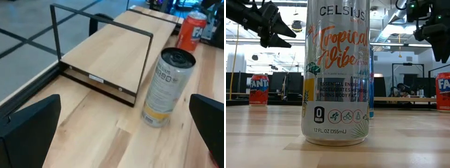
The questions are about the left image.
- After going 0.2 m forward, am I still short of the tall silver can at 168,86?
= nope
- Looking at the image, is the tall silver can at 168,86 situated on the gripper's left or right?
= right
